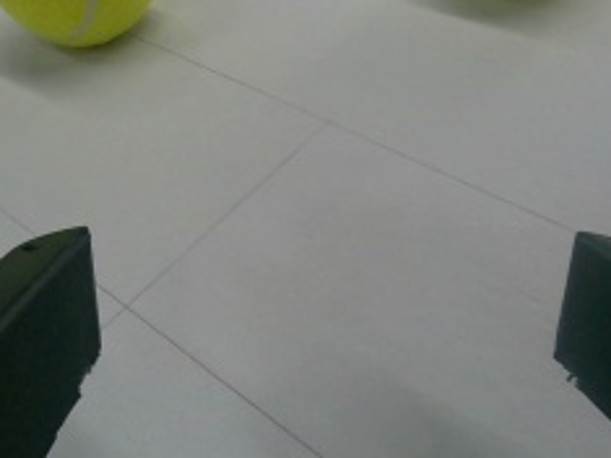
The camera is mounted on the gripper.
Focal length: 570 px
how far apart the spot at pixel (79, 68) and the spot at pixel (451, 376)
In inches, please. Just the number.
7.1
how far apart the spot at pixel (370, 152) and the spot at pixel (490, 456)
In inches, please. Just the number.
3.9
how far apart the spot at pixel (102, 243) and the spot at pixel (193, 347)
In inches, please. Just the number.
1.8
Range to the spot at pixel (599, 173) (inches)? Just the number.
7.0
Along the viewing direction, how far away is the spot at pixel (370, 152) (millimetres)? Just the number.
186
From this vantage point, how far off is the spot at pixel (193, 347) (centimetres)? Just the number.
14.2
